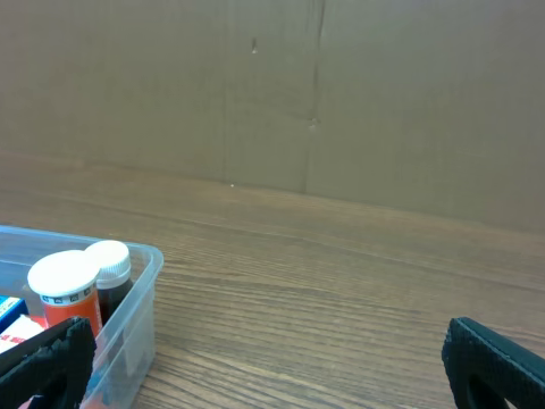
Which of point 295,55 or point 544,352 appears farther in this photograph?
point 295,55

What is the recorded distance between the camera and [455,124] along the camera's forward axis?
1.794 feet

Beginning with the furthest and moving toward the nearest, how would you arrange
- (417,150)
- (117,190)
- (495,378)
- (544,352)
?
(117,190) > (417,150) > (544,352) > (495,378)

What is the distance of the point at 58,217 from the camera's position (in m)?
0.527

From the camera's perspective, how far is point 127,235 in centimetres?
49.3

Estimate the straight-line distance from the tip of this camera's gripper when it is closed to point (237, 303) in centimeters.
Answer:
30.0

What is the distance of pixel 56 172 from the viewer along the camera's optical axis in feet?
2.223

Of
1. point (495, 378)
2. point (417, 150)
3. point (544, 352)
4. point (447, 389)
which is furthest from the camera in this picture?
point (417, 150)

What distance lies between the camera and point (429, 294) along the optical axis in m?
0.419

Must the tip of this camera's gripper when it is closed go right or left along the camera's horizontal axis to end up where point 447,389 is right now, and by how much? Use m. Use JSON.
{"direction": "right", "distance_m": 0.148}

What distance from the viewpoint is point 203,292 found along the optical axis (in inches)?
15.69

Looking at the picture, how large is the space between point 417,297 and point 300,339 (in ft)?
0.501

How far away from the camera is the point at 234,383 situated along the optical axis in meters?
0.299

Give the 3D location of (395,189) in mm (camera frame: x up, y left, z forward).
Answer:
(25, -202, 610)

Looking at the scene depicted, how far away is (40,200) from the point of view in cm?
57.2

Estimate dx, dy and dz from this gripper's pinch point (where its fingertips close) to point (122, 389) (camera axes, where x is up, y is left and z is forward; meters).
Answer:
(-0.093, 0.102, 0.156)

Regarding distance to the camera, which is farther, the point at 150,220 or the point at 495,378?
the point at 150,220

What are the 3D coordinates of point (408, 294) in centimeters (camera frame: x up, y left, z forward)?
(-10.1, -15.2, 41.7)

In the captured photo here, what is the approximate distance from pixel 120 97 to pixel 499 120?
0.619m

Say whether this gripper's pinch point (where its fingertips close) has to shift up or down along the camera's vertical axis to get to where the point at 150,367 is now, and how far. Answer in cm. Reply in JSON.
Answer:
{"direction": "down", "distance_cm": 10.3}

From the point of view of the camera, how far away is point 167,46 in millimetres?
602

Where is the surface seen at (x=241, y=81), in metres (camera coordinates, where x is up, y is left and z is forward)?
(0.201, 0.051, 0.597)

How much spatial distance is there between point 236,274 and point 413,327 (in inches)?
7.78

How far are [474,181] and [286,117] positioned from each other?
30.9 centimetres

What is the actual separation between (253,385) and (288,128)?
16.40 inches

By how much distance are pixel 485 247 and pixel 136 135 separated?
0.609 meters

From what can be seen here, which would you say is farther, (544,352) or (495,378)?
(544,352)
